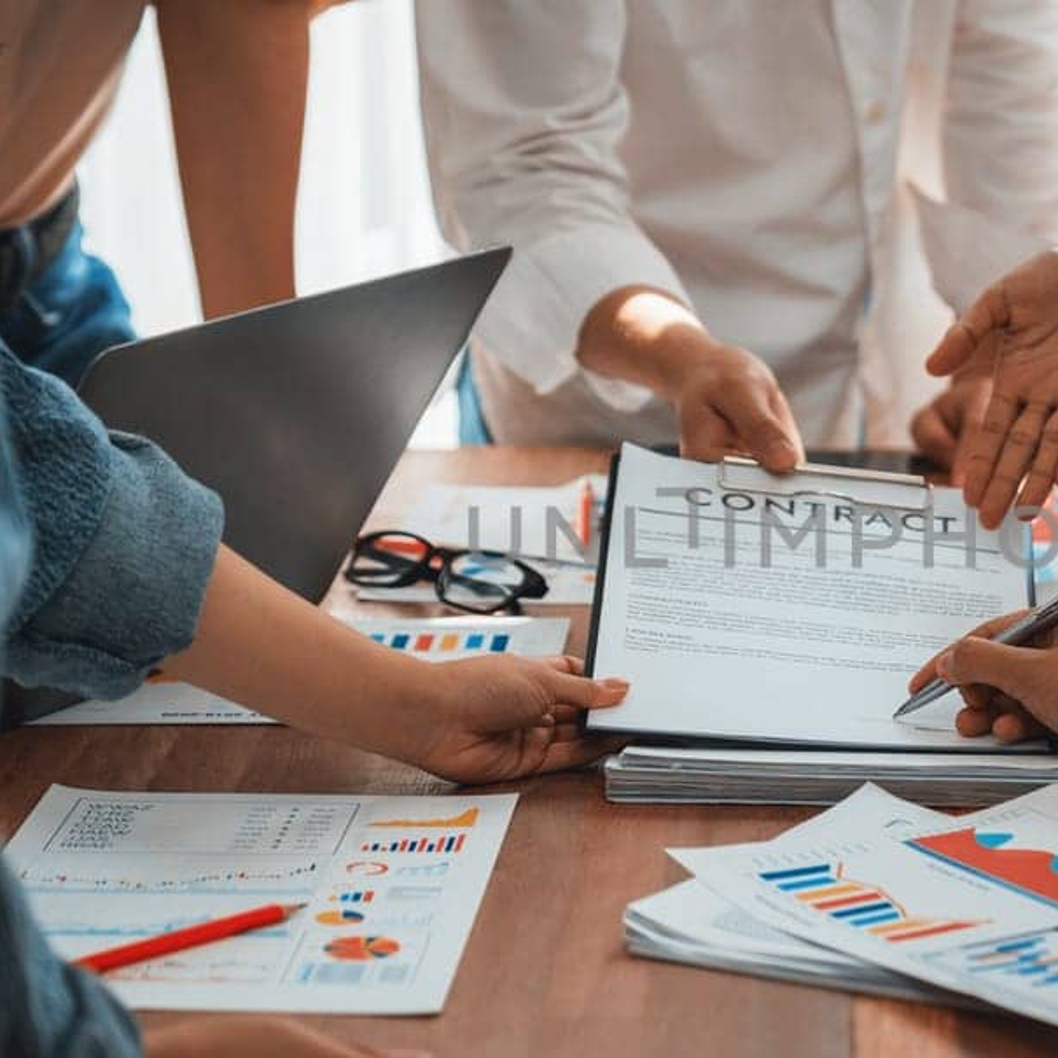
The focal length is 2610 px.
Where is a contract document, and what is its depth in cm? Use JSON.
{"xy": [789, 602], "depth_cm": 130.1}
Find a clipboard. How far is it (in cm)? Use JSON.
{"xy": [773, 485], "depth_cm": 139.7}
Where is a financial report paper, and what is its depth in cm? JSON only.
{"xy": [256, 861], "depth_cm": 109.5}
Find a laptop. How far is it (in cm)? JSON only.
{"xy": [291, 413], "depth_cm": 131.2}
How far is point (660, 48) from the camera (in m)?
1.769
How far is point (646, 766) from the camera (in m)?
1.159
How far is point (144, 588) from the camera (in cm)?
100.3
